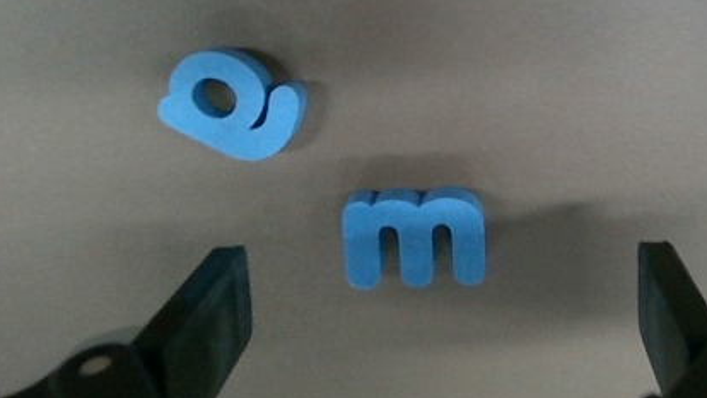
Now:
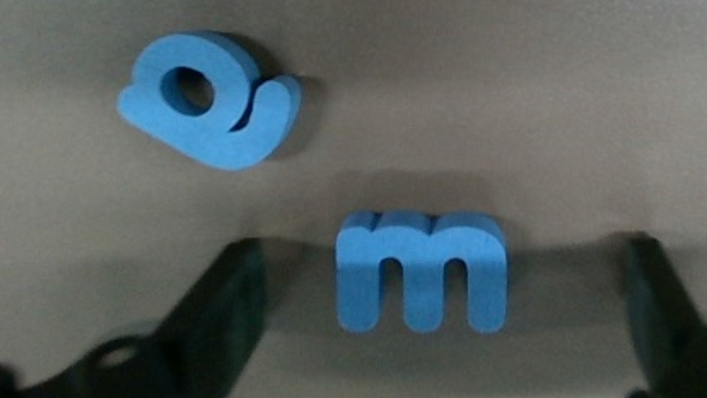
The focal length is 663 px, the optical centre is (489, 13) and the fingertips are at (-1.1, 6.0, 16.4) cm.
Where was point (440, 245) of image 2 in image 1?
[428, 214]
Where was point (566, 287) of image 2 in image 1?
[538, 245]
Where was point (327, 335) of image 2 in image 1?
[338, 291]
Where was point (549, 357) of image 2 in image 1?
[526, 305]
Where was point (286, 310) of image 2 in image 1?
[303, 271]
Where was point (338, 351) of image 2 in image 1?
[349, 303]
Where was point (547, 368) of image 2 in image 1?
[525, 313]
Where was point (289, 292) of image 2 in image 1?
[305, 257]
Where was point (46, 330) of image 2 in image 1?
[104, 292]
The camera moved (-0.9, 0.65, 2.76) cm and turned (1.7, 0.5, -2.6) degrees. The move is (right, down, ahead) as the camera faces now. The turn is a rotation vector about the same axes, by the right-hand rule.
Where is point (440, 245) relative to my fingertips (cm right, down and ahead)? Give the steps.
Match in image 1: (428, 214)
Lens distortion: small
With the camera's turn undone = (428, 214) rotated by (-1.7, -0.5, 2.6) degrees = (412, 233)
Parallax in x = 412 - 440 = -28 px
Pixels from centre = 412 - 489 = -77 px
Depth = (focal length * move right - pixels from centre * move ahead) / parallax = (663 * (-0.9) - (-77) * 2.76) / (-28) = (-596.7 - (-212.52)) / (-28) = -384.18 / (-28) = 13.7 cm
Right of the camera = (x - centre x) * depth / focal length = (440 - 489) * 13.7 / 663 = -1.0 cm
Down from the camera = (y - centre y) * depth / focal length = (245 - 13) * 13.7 / 663 = 4.8 cm
From the fingertips = (right, down, depth) - fingertips = (-1.0, 4.8, 13.7) - (-1.1, 6.0, 16.4) = (0.1, -1.2, -2.7) cm
Between the fingers? maybe
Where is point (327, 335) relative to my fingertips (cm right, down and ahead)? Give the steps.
Match in image 1: (338, 291)
Lens distortion: small
With the camera's turn undone = (338, 291) rotated by (-1.7, -0.5, 2.6) degrees = (317, 308)
Parallax in y = 308 - 335 = -27 px
Pixels from centre = 308 - 13 = 295 px
Depth = (focal length * move down - pixels from centre * move ahead) / parallax = (663 * 0.65 - 295 * 2.76) / (-27) = (430.95 - 814.2) / (-27) = -383.25 / (-27) = 14.2 cm
Right of the camera = (x - centre x) * depth / focal length = (327 - 489) * 14.2 / 663 = -3.5 cm
Down from the camera = (y - centre y) * depth / focal length = (335 - 13) * 14.2 / 663 = 6.9 cm
From the fingertips = (right, down, depth) - fingertips = (-3.5, 6.9, 14.2) - (-1.1, 6.0, 16.4) = (-2.4, 0.9, -2.2) cm
Between the fingers? maybe
